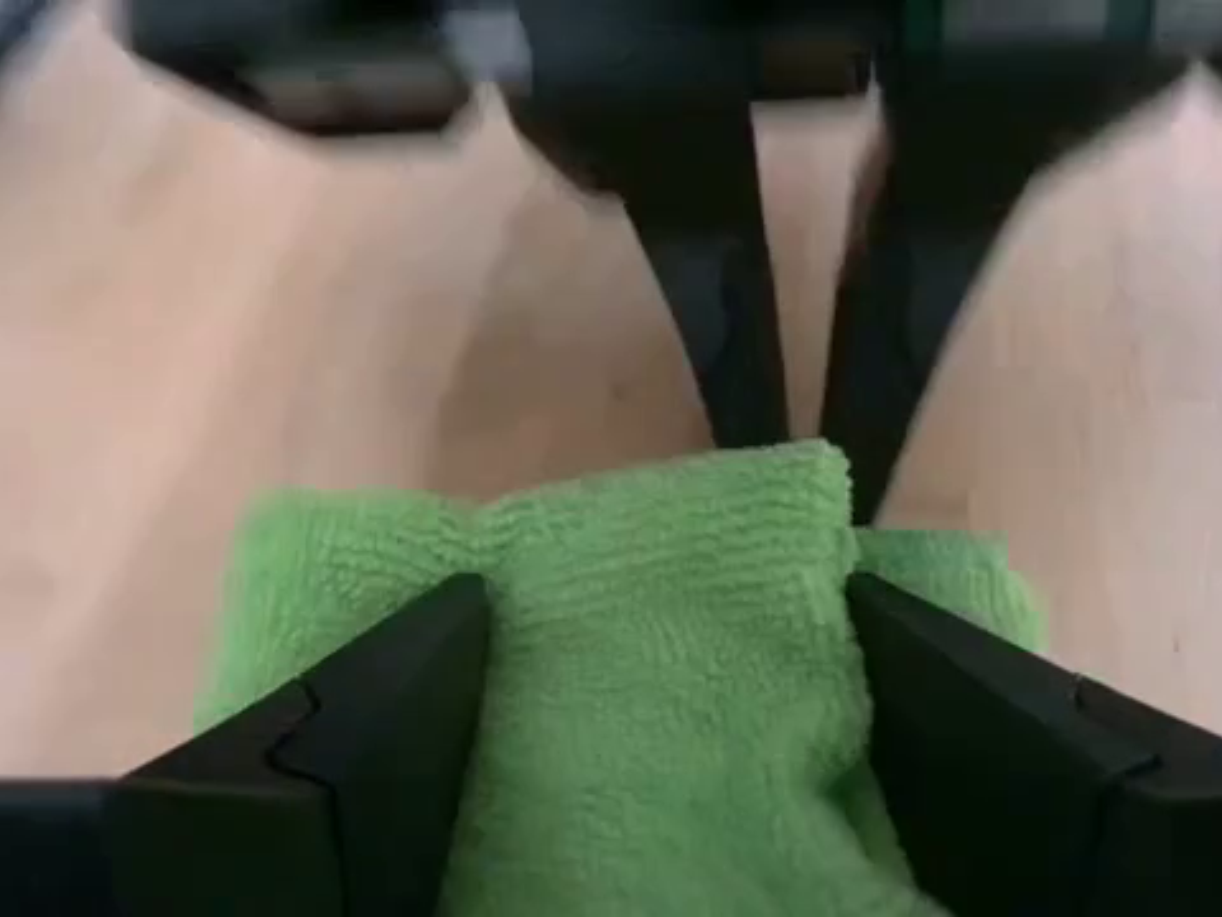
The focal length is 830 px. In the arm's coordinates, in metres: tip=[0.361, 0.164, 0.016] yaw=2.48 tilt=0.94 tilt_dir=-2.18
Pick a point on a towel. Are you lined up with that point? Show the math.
Towel: pixel (653, 640)
Spot straight below the gripper: (679, 603)
Offset right in the image ≈ -0.004 m
Offset up in the image ≈ -0.008 m
Image right, in the arm's axes = (cos(yaw), sin(yaw)) = (cos(2.48), sin(2.48)) = (-0.789, 0.614)
Image up, in the arm's axes = (-sin(yaw), cos(yaw)) = (-0.614, -0.789)
Move = offset right × image right + offset up × image up = -0.004 × (-0.789, 0.614) + (-0.008) × (-0.614, -0.789) = (0.008, 0.004) m
New position = tip + move = (0.361, 0.164) + (0.008, 0.004) = (0.369, 0.168) m
Length of the move = √(0.008² + 0.004²) = 0.009 m
Lined up (within 0.02 m)? 0.009 < 0.02, so yes
